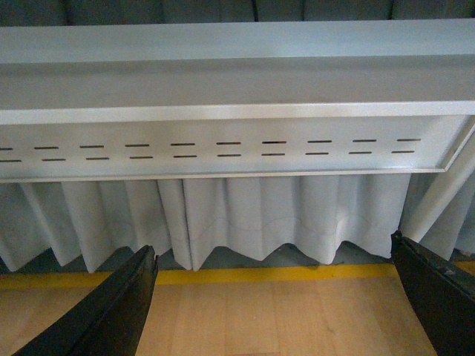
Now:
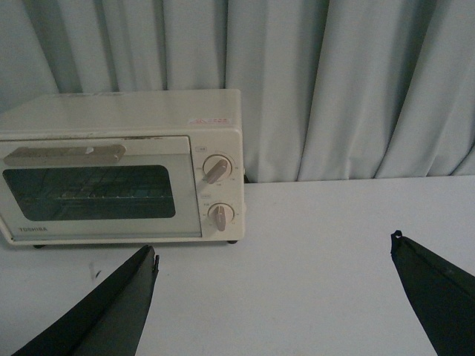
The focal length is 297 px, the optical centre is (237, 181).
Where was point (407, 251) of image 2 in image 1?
on the gripper
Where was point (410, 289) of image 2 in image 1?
on the gripper
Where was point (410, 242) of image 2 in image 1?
on the gripper
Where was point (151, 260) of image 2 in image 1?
on the gripper
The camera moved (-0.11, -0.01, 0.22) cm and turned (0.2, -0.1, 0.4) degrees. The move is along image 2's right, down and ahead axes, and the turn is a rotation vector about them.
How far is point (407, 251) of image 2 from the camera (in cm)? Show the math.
Match in image 1: it moves with the camera, so can't triangulate
Depth by eye ≈ 9.3 cm
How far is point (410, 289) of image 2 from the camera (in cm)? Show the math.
Match in image 1: it moves with the camera, so can't triangulate
Depth by eye ≈ 9.2 cm
